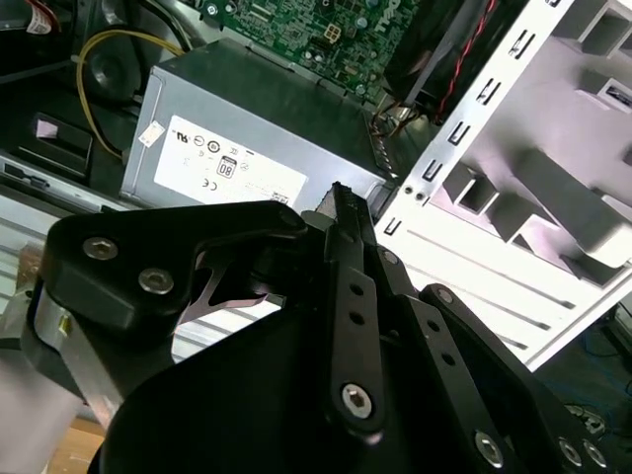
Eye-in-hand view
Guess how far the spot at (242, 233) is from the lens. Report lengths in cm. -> Around 10.0 centimetres.
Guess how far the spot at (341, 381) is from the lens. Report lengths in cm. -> Around 6.5 centimetres.
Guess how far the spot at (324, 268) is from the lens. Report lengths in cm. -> Around 10.1 centimetres.
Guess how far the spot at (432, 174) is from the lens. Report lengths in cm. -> Around 19.9 centimetres.
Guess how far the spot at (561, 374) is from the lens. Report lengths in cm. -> Around 172.0 centimetres.
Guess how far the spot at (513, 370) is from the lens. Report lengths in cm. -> Around 9.3 centimetres.
